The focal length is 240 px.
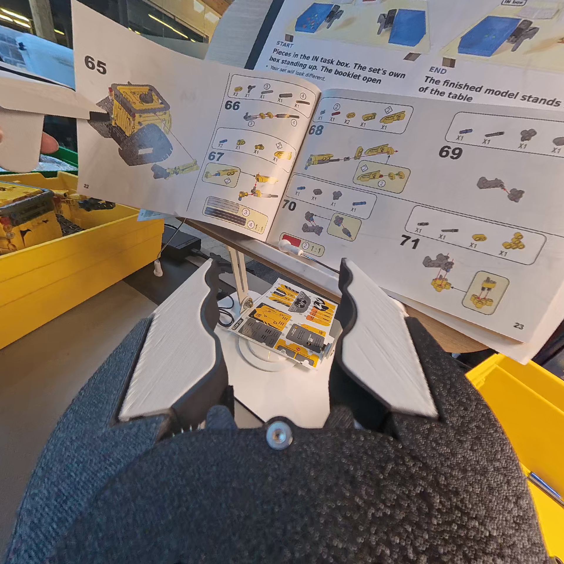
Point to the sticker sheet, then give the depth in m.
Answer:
[293, 320], 0.368 m

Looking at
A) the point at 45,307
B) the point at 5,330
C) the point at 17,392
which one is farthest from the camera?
the point at 45,307

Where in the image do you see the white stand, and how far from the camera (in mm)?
[241,274], 312 mm

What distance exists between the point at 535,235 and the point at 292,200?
154mm

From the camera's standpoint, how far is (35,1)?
122.51 inches

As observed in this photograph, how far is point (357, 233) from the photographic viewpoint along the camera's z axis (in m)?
0.17

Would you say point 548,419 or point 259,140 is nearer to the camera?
point 259,140

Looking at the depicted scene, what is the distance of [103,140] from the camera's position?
7.47 inches

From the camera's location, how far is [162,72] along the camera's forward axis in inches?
7.29

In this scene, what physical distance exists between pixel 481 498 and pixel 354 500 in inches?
1.02

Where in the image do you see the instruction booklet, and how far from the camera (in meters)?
(381, 183), 0.168 meters

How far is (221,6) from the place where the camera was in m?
3.70

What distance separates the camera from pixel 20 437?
0.19 meters

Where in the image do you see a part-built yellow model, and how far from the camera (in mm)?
[27, 213], 270 mm

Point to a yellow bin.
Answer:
(76, 274)

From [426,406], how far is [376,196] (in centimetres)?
14.6

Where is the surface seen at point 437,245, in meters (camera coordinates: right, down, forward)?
(0.101, -0.024, 0.154)

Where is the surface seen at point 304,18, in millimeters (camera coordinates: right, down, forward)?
(19, -224, 201)

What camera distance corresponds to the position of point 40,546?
0.133 feet

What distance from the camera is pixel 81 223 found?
453mm

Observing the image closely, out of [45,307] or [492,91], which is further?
[45,307]
